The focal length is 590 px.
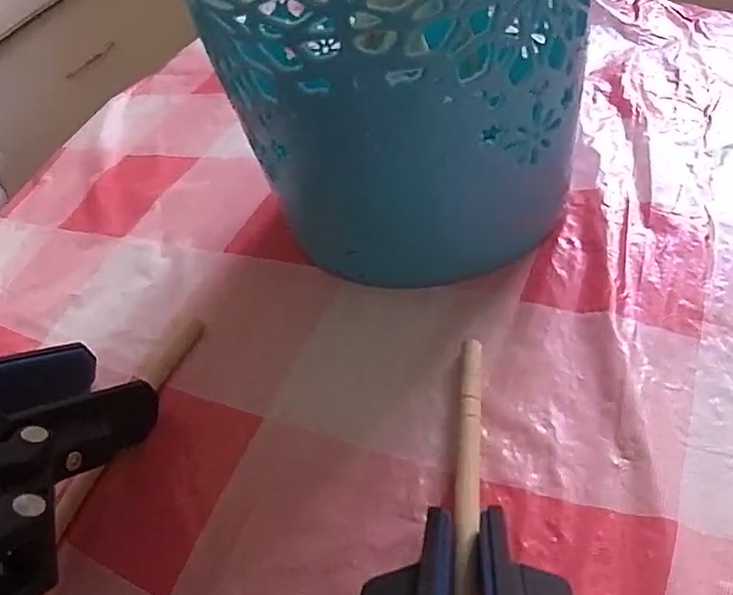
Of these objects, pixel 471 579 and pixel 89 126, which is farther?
pixel 89 126

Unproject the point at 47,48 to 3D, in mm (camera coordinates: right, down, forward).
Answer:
(-744, -585, 1130)

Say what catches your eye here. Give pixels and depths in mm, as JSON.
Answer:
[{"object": "teal cut-out plastic basket", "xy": [391, 29], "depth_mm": 124}]

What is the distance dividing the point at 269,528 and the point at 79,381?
0.09 meters

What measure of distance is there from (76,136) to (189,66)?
8.6 centimetres

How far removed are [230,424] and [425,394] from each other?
5.8cm

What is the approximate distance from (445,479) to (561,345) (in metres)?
0.05

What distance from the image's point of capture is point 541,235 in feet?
0.62

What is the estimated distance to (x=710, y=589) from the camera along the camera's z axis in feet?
0.34

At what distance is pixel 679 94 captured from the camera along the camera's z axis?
24.4 cm

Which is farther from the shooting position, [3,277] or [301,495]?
[3,277]

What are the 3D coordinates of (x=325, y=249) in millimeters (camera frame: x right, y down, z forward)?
(-13, -16, 193)

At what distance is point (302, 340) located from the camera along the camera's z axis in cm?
18.5

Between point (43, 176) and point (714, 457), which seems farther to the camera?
point (43, 176)

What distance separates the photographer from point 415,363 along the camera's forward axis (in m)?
0.17

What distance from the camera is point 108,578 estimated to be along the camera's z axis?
14.2 centimetres

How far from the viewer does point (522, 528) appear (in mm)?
128

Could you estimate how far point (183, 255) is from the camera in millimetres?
231
